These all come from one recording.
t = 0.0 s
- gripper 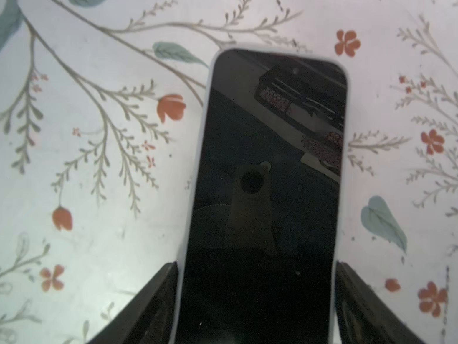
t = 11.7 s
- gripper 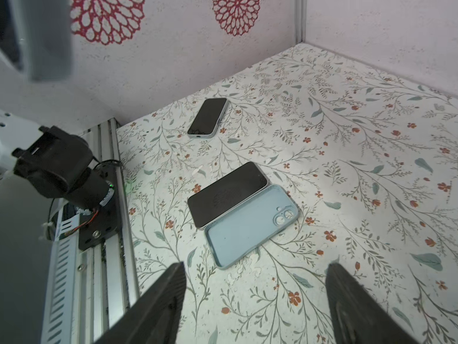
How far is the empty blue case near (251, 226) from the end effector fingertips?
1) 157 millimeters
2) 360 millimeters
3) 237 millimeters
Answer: 3
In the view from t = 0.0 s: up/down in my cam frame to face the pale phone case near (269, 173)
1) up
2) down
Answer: 1
